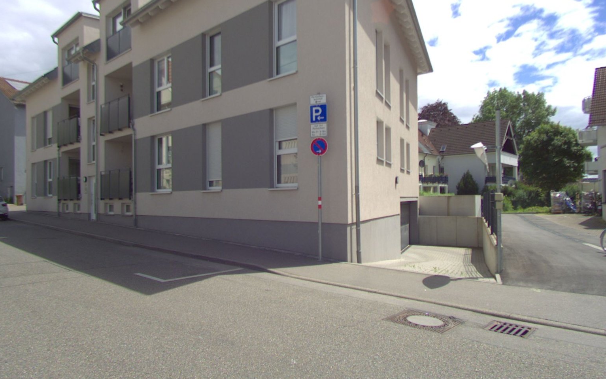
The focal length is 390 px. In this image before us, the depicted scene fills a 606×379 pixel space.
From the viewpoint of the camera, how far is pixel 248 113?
1118cm

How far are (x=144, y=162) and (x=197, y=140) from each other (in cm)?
360

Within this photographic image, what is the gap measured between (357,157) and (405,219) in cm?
1077

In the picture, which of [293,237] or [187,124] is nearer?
[293,237]

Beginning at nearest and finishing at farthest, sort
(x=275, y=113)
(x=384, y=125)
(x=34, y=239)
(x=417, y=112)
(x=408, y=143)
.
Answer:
(x=275, y=113) < (x=384, y=125) < (x=34, y=239) < (x=408, y=143) < (x=417, y=112)

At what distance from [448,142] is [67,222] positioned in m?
48.5

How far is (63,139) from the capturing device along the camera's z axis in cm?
2074

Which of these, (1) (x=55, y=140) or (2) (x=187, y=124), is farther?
(1) (x=55, y=140)

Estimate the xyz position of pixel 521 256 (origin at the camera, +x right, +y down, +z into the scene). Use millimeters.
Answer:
(4711, 1391, 8569)

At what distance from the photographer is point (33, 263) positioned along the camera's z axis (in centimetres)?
887

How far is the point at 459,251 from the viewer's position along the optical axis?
58.1ft

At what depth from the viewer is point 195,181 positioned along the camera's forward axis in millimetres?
13000

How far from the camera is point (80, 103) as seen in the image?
22.3 metres

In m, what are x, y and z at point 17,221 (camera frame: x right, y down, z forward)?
(-14.92, 1.64, 20.41)

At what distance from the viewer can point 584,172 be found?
42613 mm

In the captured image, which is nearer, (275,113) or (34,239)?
(275,113)

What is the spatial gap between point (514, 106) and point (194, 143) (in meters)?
65.4

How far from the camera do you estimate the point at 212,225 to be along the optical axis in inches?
482

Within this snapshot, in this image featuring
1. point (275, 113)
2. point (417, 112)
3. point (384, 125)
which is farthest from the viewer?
point (417, 112)

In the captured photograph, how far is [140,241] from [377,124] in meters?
8.25

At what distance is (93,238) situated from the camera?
1391 centimetres

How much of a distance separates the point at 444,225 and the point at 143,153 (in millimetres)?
14409

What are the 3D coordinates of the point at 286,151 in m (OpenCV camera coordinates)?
(-0.43, -0.98, 10.47)
